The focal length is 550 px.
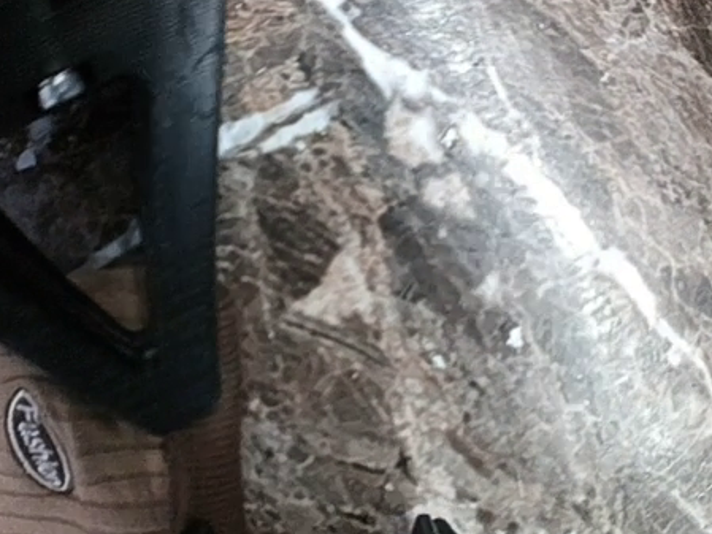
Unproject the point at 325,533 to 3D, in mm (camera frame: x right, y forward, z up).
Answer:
(-5, 105, -56)

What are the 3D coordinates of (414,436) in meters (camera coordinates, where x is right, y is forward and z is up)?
(0.012, 0.105, -0.034)

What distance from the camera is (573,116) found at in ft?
0.35

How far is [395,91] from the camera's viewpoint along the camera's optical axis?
107mm

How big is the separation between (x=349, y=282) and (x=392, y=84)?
0.04 metres

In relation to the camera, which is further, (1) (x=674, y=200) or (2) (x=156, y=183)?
(1) (x=674, y=200)

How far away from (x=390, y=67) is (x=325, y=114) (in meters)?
0.02

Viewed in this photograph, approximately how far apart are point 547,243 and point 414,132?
0.114 feet

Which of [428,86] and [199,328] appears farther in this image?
[428,86]

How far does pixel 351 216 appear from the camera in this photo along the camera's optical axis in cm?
10.7

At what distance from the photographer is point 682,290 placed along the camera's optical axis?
105 mm

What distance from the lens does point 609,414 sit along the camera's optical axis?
0.343ft

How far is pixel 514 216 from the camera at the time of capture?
0.11m

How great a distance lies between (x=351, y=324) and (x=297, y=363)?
1.3 centimetres

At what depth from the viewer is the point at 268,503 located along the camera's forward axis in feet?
0.35

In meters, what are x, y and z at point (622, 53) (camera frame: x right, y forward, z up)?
(0.061, 0.106, 0.047)

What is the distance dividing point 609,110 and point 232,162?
8.1cm

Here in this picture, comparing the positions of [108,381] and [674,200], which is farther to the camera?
[674,200]

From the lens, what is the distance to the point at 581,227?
105 mm

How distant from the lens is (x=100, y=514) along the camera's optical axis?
0.335ft
